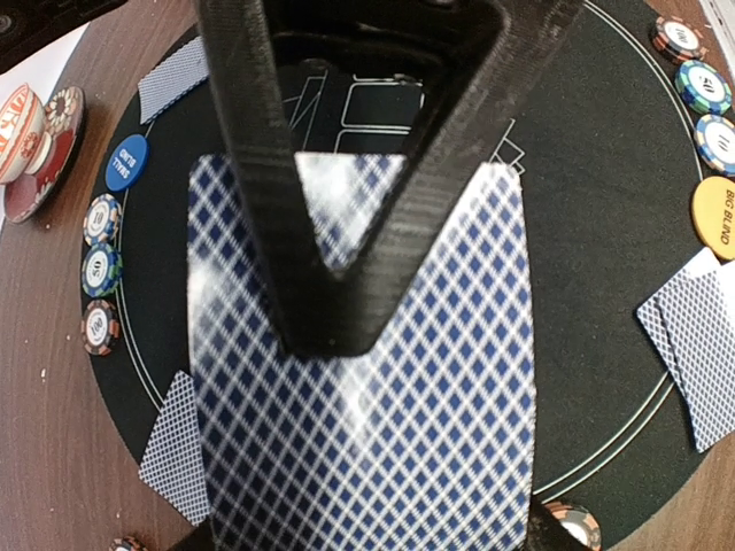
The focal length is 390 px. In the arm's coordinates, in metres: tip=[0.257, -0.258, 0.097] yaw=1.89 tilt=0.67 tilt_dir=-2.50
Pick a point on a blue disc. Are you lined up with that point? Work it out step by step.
Blue disc: pixel (126, 165)
Spot straight below the gripper: (381, 487)
Offset right in the image ≈ -0.221 m
Offset up in the image ≈ 0.173 m
Image right, in the arm's axes = (cos(yaw), sin(yaw)) = (cos(1.89), sin(1.89)) = (-0.314, 0.949)
Image up, in the arm's axes = (-sin(yaw), cos(yaw)) = (-0.949, -0.314)
Move = offset right × image right + offset up × image up = -0.221 × (-0.314, 0.949) + 0.173 × (-0.949, -0.314) = (-0.095, -0.264) m
Goal = tip + move = (0.257, -0.258) + (-0.095, -0.264) = (0.162, -0.522) m
Distance to move = √((-0.095)² + (-0.264)²) = 0.281 m
Lined up (within 0.02 m)? 0.281 ≥ 0.02, so no
